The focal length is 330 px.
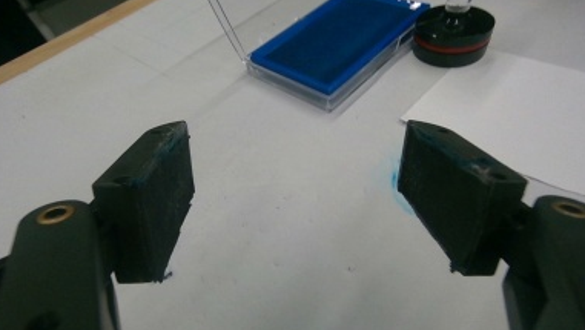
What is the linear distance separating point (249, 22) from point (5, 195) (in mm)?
256

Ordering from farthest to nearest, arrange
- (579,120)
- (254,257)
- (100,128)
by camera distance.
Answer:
(100,128), (579,120), (254,257)

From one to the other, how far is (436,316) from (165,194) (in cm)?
12.6

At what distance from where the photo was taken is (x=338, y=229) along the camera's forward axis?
176 millimetres

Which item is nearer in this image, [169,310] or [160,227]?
[160,227]

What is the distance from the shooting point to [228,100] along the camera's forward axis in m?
0.259

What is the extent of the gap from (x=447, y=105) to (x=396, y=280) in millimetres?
127

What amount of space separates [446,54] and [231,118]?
16.2 centimetres

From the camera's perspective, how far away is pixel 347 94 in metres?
0.238

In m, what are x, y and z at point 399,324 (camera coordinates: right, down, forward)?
(0.046, 0.069, 0.144)

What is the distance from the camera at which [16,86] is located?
1.045ft

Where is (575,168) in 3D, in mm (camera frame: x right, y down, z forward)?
(150, 2, 182)

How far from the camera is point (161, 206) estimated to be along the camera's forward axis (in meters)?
0.084

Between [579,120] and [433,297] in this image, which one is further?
[579,120]

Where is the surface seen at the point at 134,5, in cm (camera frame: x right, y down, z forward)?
(-22.1, -22.3, 45.2)

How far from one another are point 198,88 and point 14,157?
15.3cm

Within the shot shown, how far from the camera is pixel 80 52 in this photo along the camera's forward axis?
0.346 m

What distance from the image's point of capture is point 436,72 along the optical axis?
247mm

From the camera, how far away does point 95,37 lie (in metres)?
0.365

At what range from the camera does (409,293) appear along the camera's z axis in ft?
0.498

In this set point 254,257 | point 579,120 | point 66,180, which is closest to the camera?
point 254,257

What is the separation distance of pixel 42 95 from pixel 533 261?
37.7 centimetres

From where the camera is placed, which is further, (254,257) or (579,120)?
(579,120)
